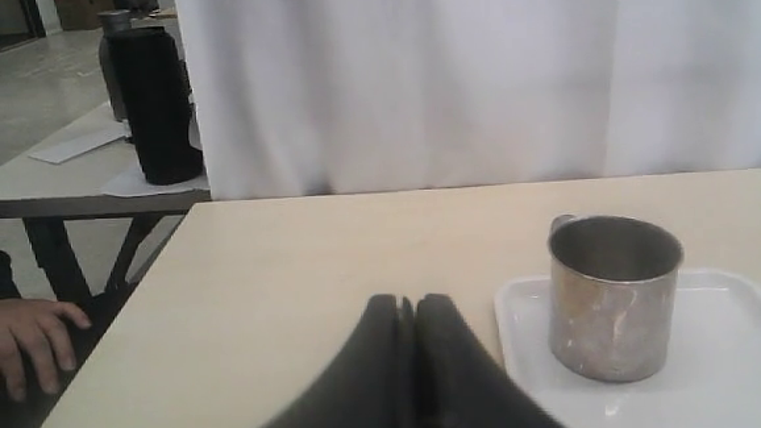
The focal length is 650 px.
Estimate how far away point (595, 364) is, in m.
0.428
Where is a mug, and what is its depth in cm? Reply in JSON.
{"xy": [615, 264], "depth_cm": 47.1}
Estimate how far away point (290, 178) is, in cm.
74.5
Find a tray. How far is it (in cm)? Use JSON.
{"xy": [735, 426], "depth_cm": 39.1}
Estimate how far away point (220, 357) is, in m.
0.491
